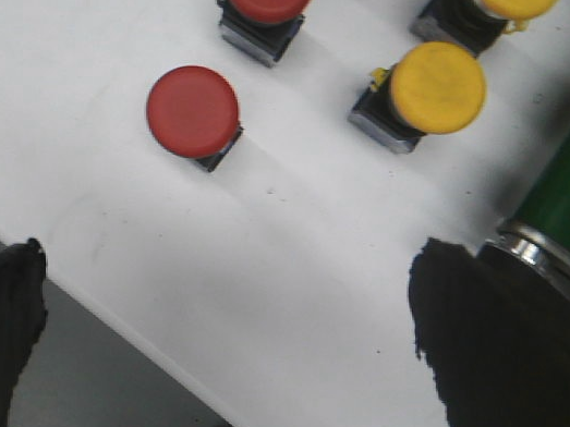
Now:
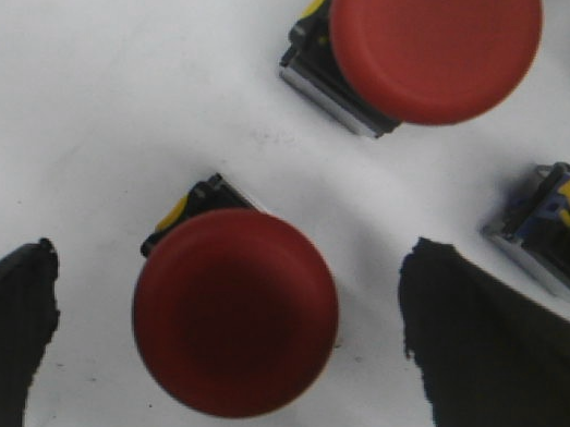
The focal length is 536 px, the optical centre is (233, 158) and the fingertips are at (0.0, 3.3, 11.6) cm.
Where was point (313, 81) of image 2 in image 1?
[236, 30]
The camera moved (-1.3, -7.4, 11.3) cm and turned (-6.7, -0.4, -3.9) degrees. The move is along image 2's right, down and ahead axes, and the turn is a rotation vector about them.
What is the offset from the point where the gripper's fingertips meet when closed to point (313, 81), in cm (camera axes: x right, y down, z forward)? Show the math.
Match in image 1: (236, 30)
Lens distortion: small
Without the rotation = (236, 30) rotated by (6.7, 0.4, 3.9) degrees = (251, -38)
Parallax in y = -38 - 81 = -119 px
Pixels from centre = -38 - 158 = -196 px
Depth = (focal length * move down - pixels from centre * move ahead) / parallax = (536 * (-7.4) - (-196) * 11.3) / (-119) = (-3966.4 - (-2214.8)) / (-119) = -1751.6 / (-119) = 14.7 cm
Right of the camera = (x - centre x) * depth / focal length = (313 - 233) * 14.7 / 536 = 2.2 cm
Down from the camera = (y - centre y) * depth / focal length = (81 - 158) * 14.7 / 536 = -2.1 cm
Offset = (right, down, depth) - fingertips = (2.2, -2.1, 14.7) - (0.0, 3.3, 11.6) = (2.2, -5.4, 3.1) cm
If I closed now, would that point be between the fingertips? no
